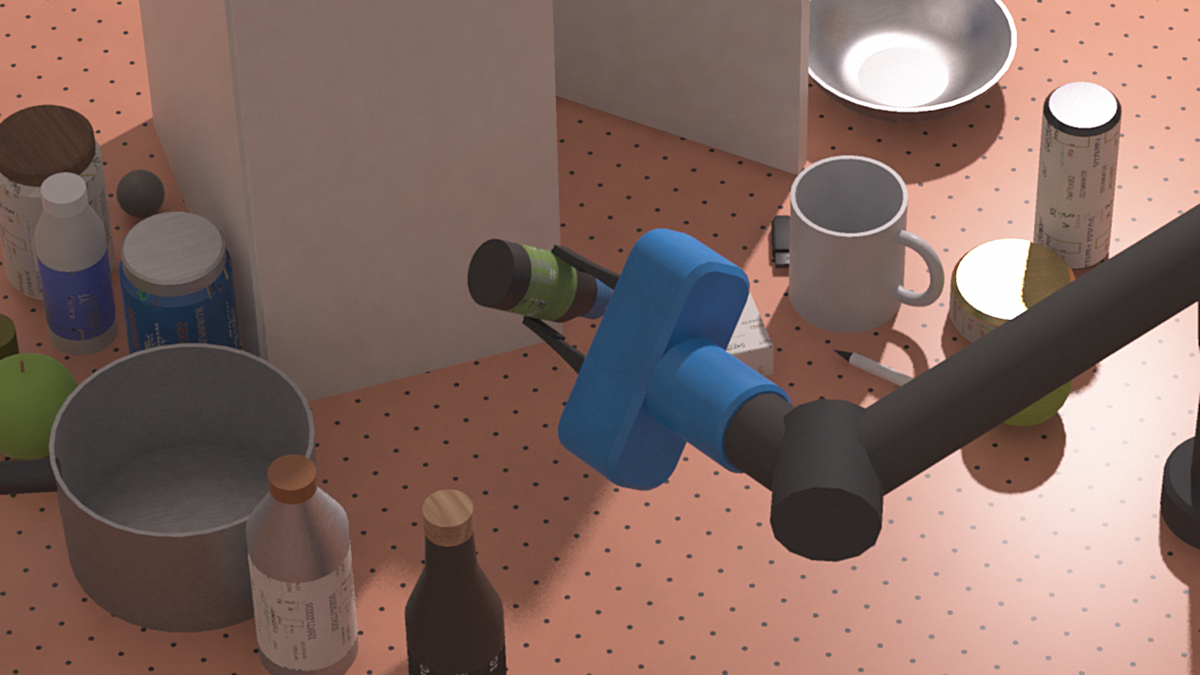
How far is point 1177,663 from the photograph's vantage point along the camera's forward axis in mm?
2847

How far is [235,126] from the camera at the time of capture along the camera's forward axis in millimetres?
2844

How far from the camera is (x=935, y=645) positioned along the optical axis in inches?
112.62

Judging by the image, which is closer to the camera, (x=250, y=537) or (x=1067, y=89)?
(x=250, y=537)

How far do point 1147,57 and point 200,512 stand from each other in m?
0.793

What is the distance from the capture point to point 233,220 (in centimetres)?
295.2

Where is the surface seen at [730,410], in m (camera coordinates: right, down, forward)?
(0.078, 0.043, 2.664)

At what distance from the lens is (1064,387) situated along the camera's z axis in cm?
296.4

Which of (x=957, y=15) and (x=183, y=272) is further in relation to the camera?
(x=957, y=15)

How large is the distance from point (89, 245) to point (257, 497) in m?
0.206

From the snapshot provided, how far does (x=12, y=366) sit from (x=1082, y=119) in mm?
732

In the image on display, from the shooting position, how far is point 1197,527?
2.896 m

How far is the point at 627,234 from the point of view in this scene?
3.129m

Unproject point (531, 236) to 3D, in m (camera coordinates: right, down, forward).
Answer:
(-0.046, -0.067, 2.982)

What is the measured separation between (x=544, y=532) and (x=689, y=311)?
277 millimetres

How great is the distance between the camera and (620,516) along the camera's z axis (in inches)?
115.87

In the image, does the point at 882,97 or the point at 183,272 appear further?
the point at 882,97

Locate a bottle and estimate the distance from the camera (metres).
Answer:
(74, 269), 2.996 metres
